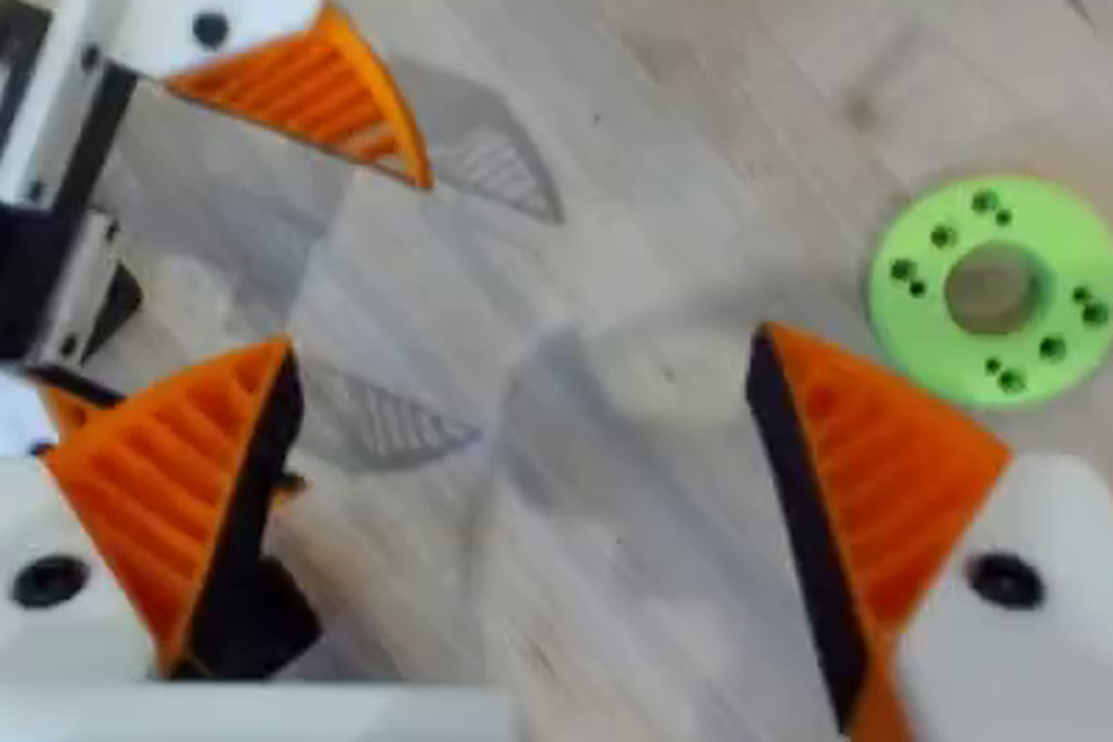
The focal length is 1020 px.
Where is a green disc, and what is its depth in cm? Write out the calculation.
Position in the image: (997, 288)
Endpoints: (997, 177), (997, 405)
Size in the image = 405 − 177 = 228 px
Real size ≈ 8.6 cm
Distance = focal length × real size ÷ size in the image = 1020 × 8.6 ÷ 228 = 38.5 cm
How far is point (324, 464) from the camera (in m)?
0.467
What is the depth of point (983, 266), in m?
0.398
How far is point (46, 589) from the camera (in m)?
0.136
